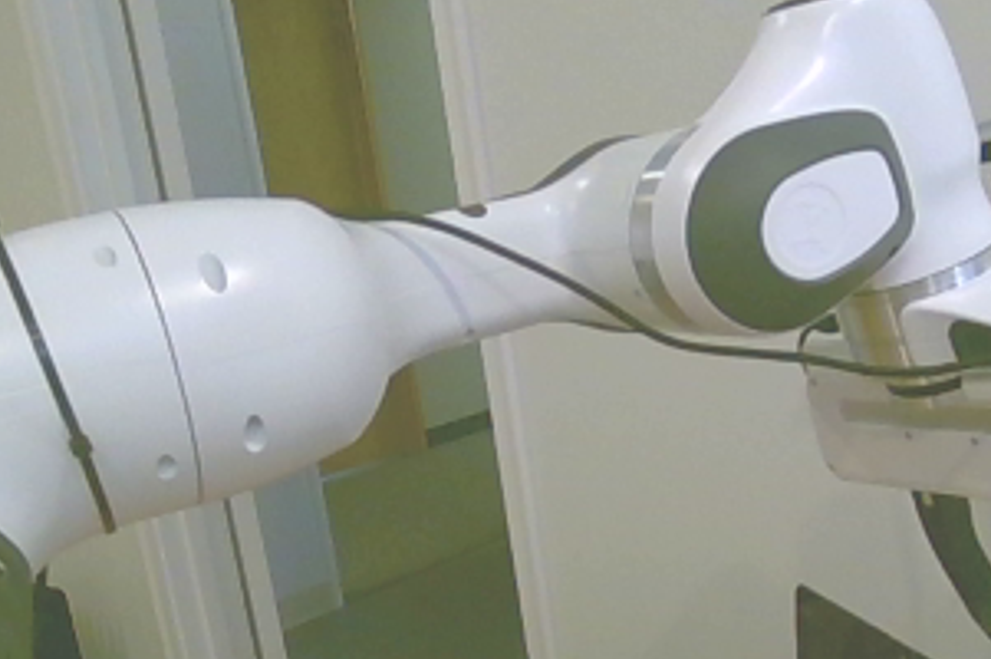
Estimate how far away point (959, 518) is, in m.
0.687
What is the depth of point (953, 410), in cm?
62.8
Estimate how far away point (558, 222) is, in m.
0.611
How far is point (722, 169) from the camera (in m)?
0.516
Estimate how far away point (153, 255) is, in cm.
42.0
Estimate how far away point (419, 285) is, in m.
0.571
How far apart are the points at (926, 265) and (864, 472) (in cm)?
15.8
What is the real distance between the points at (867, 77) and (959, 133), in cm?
5.3
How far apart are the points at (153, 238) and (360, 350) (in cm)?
7.9
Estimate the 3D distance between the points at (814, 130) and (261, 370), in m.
0.247
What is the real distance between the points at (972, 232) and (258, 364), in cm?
32.9
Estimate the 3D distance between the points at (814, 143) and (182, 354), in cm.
26.4
